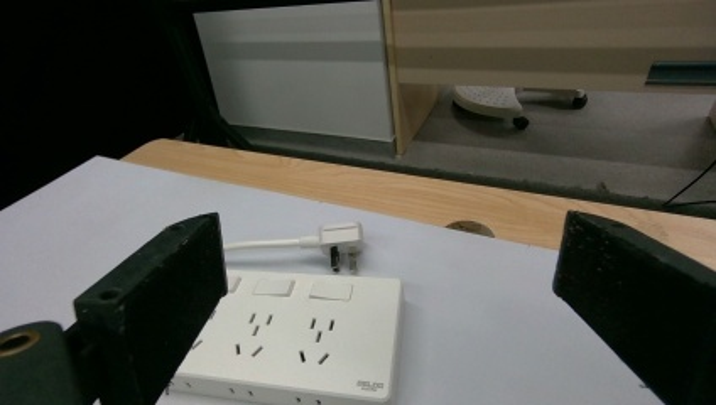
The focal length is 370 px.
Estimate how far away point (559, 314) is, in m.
0.247
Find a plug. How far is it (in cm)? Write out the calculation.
Position in the image: (341, 235)
Endpoints: (321, 248), (362, 248)
Apparent span = 362 − 321 = 41 px
Actual span ≈ 3.3 cm
Depth = focal length × actual span ÷ apparent span = 370 × 3.3 ÷ 41 = 29.8 cm
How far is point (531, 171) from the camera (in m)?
1.393
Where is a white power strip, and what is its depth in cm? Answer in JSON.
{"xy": [296, 343], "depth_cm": 22.9}
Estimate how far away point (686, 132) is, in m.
1.452
